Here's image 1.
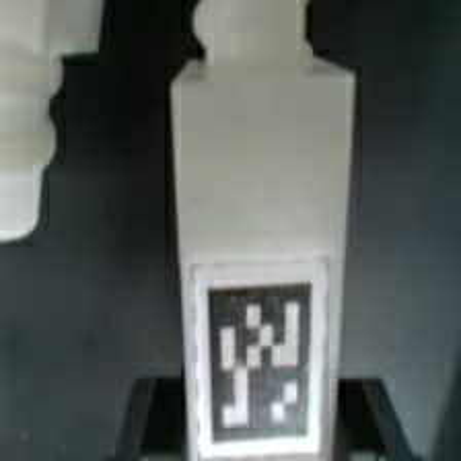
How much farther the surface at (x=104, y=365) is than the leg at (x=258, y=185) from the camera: 39 mm.
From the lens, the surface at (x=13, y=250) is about 89 mm away.
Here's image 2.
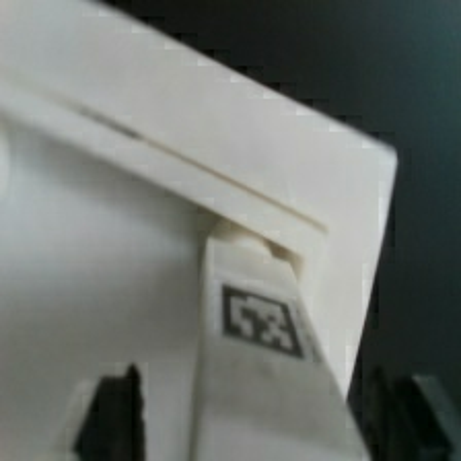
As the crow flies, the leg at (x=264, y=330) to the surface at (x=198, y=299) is 75 mm.
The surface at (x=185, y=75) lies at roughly 108 mm from the camera.
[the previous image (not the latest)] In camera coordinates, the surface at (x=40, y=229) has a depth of 89 mm.
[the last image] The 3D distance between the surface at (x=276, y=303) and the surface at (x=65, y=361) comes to 109 mm.
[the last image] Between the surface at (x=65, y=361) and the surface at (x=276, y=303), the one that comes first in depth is the surface at (x=276, y=303).
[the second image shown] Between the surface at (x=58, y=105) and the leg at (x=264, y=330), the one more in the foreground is the leg at (x=264, y=330).
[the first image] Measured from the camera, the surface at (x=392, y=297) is 100 mm away.
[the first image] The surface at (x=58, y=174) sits 86 mm from the camera.
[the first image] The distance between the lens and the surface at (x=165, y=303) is 95 mm.
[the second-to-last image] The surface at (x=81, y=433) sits 100 mm from the camera.
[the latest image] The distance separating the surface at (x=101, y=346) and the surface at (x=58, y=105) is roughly 65 mm.
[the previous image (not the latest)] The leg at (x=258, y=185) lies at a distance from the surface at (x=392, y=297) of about 64 mm.
